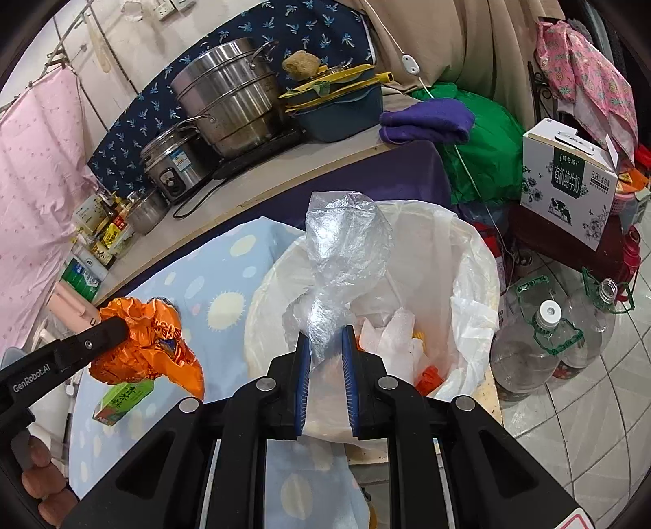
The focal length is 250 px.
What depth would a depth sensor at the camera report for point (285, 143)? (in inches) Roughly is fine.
approx. 23 in
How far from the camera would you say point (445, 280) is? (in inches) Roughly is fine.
approx. 11 in
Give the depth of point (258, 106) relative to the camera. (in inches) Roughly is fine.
approx. 21 in
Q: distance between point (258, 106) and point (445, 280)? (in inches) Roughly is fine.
approx. 24 in
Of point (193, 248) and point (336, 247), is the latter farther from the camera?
no
